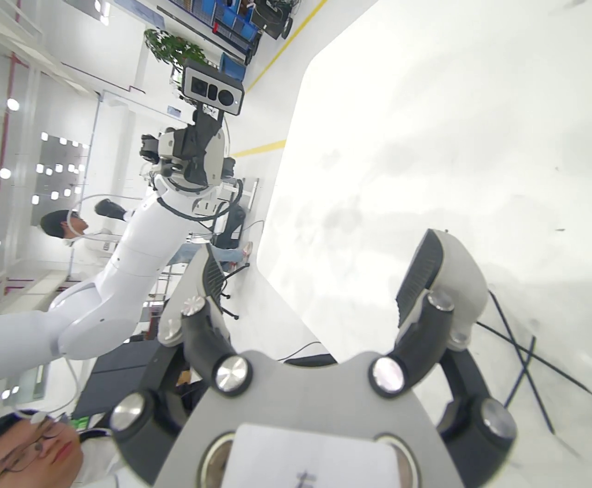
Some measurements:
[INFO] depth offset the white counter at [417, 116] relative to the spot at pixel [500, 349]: 10.3 cm
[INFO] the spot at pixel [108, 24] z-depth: 429.8 cm
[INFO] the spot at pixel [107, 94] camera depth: 473.7 cm
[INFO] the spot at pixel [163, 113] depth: 530.5 cm
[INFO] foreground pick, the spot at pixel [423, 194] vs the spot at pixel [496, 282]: The spot at pixel [496, 282]
